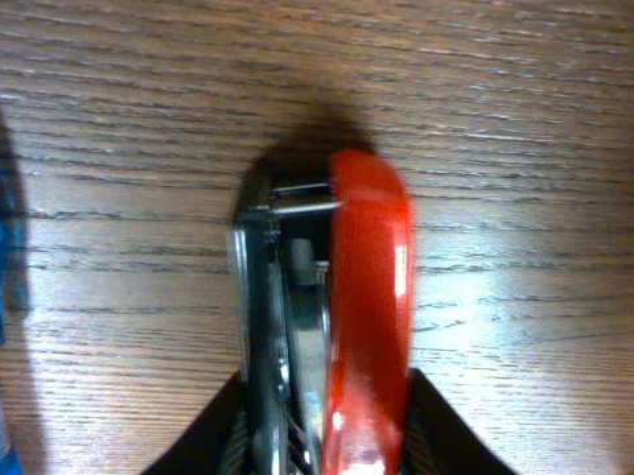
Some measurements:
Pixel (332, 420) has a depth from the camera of 7 cm.
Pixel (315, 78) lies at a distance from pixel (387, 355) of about 5 cm.
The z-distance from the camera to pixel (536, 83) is 7 cm.
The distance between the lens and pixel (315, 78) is 7 cm.
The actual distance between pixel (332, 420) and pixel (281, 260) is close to 3 cm.
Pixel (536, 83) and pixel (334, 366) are 6 cm apart.
